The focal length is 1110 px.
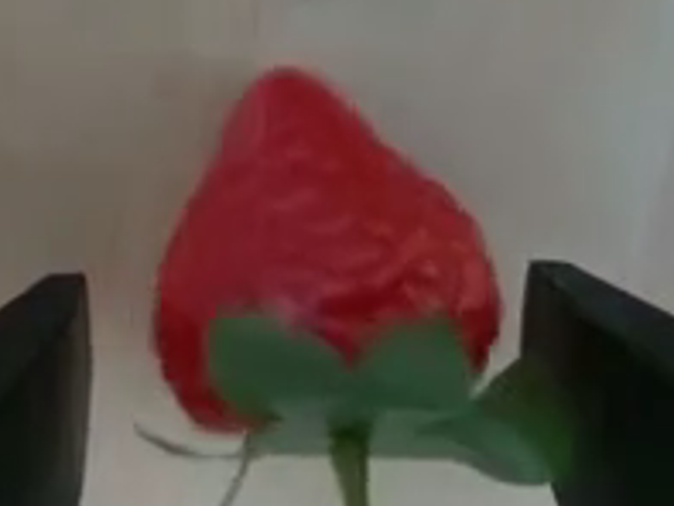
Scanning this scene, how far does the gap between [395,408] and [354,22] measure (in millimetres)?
43

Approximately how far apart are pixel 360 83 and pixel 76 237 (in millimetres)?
34

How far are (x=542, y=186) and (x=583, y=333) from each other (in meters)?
0.029

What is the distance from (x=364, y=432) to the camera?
0.297 feet

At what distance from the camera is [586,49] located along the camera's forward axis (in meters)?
0.119

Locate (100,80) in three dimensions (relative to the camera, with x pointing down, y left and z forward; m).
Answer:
(-0.018, 0.024, 0.110)

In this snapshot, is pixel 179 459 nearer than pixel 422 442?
No

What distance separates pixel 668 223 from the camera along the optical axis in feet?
0.413

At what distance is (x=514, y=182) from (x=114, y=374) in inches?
1.86

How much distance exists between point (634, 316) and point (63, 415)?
0.158ft

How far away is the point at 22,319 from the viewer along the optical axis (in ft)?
0.301

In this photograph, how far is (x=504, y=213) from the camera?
0.122 metres

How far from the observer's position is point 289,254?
3.66 inches

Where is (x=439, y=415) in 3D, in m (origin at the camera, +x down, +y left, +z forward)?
(0.012, -0.008, 0.089)

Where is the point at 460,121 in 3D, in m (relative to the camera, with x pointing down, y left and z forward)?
(-0.014, -0.013, 0.118)

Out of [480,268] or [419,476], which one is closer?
[480,268]

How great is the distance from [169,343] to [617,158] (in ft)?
0.178

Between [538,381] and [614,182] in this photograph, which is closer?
[538,381]

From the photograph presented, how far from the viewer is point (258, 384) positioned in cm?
8.9

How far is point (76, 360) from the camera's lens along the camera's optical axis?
0.315ft

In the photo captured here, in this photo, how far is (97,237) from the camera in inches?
4.50
